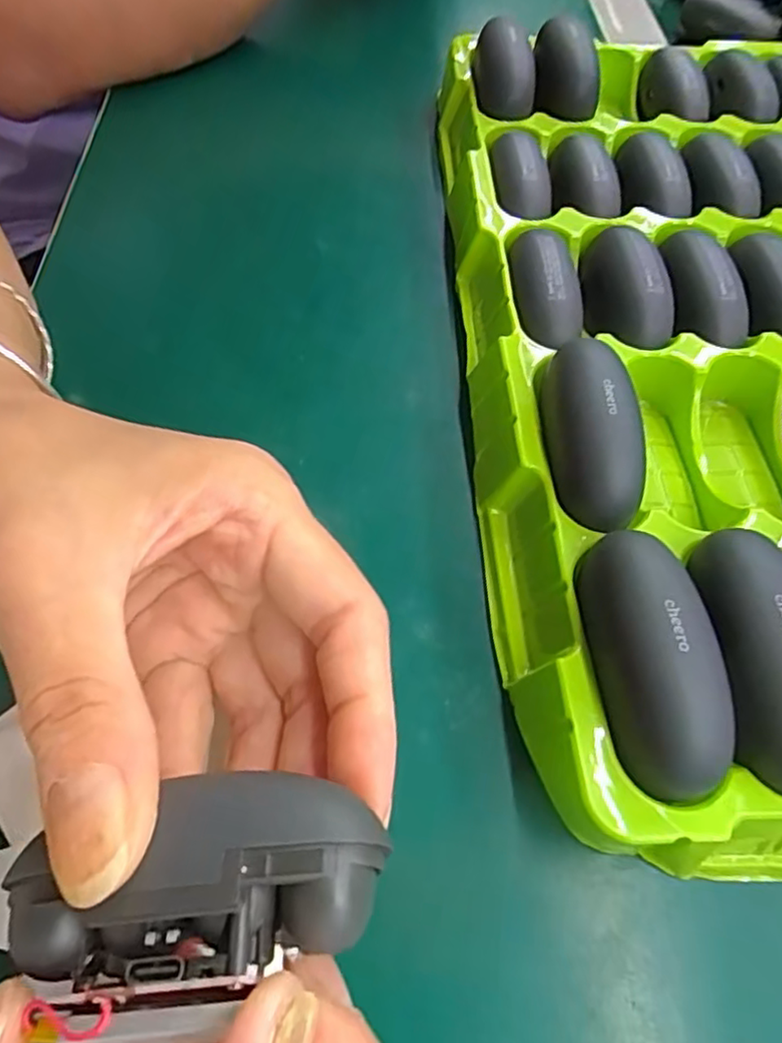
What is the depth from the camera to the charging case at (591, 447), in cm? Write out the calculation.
Edge pixels: (577, 339), (612, 531)
Real span across the line of sight: about 6.0 cm
Apparent span = sqrt((612 - 577)^2 + (531 - 339)^2) = 195 px
Focal length: about 640 px
Distance = focal length * real span / apparent span = 640 * 6.0 / 195 = 19.7 cm
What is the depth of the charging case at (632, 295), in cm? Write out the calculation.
Edge pixels: (628, 226), (629, 346)
Real span across the line of sight: about 4.6 cm
Apparent span = sqrt((629 - 628)^2 + (346 - 226)^2) = 120 px
Distance = focal length * real span / apparent span = 640 * 4.6 / 120 = 24.5 cm
